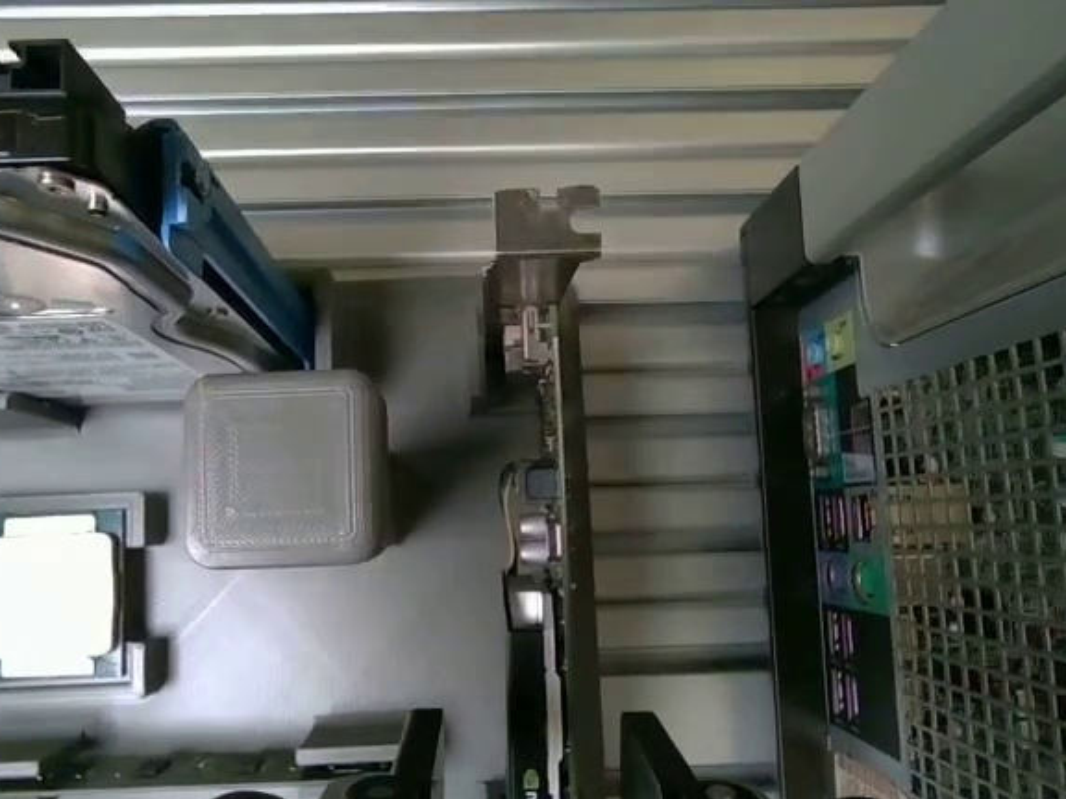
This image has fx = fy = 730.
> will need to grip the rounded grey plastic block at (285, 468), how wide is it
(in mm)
29 millimeters
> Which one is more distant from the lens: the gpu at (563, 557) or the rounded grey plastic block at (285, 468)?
That would be the gpu.
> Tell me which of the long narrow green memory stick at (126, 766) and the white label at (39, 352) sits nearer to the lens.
The white label is nearer the lens.
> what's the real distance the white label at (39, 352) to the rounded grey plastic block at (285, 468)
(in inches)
They're about 4 inches apart.
